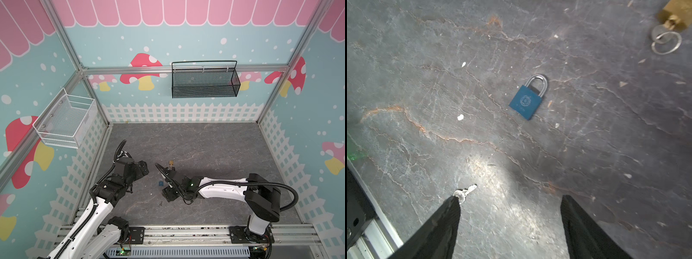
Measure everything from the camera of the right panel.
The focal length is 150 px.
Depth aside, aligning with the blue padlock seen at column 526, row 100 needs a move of 0.02 metres to the right and 0.04 metres up.
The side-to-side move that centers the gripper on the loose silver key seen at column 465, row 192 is 0.05 metres to the left.
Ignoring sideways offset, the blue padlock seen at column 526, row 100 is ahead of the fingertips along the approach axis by 0.07 metres.
